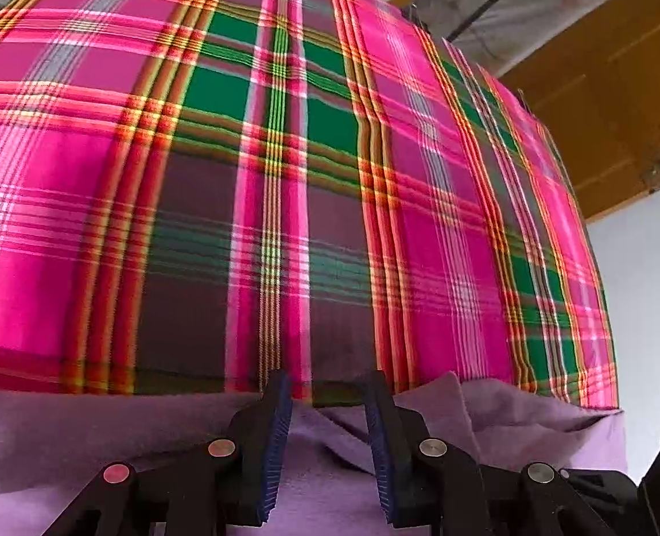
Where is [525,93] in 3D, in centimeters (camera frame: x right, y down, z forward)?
(96.2, -88.2, 141.4)

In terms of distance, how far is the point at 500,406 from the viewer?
19.8 centimetres

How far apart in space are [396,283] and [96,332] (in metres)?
0.154

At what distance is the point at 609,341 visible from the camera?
1.276 feet

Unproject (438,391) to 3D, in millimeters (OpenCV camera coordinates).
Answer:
(52, 59, 157)

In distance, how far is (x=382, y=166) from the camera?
22.9cm

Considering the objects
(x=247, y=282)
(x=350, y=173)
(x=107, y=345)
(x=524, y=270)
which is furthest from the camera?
(x=524, y=270)

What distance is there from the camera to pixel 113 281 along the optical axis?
12.4cm

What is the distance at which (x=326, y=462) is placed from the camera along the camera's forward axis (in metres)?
0.121

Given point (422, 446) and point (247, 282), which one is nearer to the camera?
point (422, 446)

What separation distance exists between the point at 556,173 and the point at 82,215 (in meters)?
0.608

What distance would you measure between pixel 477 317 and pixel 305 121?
0.564 ft

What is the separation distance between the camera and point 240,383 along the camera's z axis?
0.449ft

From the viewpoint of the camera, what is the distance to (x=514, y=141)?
1.328ft

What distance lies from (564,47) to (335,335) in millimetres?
1920

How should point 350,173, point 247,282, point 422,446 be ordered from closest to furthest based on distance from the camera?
point 422,446 → point 247,282 → point 350,173

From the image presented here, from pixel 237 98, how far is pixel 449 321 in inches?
7.36

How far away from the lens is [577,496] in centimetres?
5.3

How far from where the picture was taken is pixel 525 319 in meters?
0.265

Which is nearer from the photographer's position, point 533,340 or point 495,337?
point 495,337

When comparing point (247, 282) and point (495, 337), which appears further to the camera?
point (495, 337)

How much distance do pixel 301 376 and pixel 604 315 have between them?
1.595 ft

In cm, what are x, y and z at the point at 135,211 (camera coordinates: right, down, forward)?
(-8.5, -2.6, 13.7)
